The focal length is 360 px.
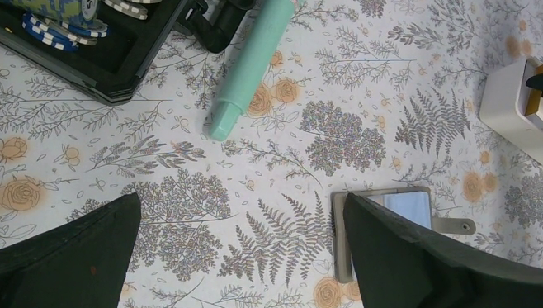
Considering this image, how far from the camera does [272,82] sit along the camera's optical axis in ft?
1.320

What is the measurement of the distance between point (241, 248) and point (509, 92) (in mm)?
461

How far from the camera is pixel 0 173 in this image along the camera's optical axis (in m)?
0.276

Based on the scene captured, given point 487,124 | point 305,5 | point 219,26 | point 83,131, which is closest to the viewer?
point 83,131

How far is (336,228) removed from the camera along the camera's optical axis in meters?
0.420

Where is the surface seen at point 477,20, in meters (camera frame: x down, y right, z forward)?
(-0.213, 0.327, 0.584)

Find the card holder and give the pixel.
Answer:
(394,204)

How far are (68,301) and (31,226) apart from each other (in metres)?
0.250

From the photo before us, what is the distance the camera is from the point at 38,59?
0.875 feet

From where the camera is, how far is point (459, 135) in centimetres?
53.8

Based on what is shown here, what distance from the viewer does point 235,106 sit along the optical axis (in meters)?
0.351

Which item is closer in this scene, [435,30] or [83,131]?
[83,131]

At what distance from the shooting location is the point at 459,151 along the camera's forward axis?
53.5 cm

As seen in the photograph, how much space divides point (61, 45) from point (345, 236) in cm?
34.5

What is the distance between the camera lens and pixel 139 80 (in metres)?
0.288

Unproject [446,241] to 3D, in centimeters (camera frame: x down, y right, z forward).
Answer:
(2.3, 4.6, 9.7)

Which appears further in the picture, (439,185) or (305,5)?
(439,185)

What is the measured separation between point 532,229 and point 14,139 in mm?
728
